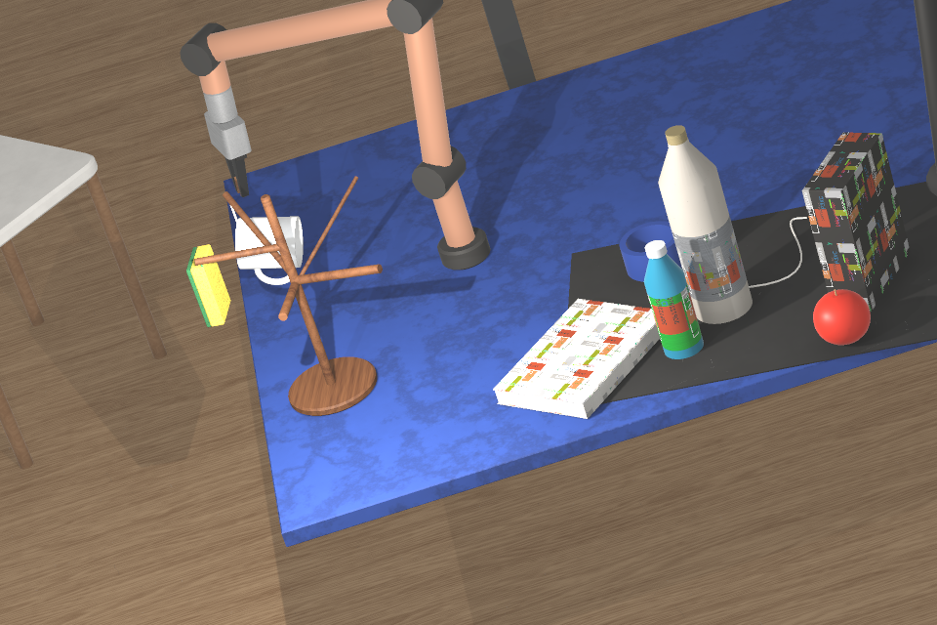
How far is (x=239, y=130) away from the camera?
5.193 meters

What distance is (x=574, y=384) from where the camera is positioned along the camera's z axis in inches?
183.66

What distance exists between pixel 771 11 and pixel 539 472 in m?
0.910

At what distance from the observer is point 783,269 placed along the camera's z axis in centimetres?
482.3

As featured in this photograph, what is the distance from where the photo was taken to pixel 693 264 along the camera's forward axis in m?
4.697

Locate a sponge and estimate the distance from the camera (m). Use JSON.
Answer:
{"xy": [208, 287], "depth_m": 4.756}

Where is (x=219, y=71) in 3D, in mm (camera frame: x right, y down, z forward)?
(-402, -388, 5154)

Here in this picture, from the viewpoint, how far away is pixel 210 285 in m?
4.756

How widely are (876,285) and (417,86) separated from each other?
2.562ft

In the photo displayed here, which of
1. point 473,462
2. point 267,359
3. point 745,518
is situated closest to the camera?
point 473,462

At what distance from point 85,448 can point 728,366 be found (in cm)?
189.7

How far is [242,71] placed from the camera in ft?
24.157

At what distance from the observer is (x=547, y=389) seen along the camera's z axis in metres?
4.674

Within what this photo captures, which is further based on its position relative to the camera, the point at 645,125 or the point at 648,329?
the point at 645,125

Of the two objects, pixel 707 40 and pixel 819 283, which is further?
pixel 707 40

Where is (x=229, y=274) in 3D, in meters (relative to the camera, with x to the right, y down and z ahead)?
(-0.492, -0.077, 6.581)

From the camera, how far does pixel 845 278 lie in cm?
464.6

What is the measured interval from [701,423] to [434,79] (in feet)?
3.442
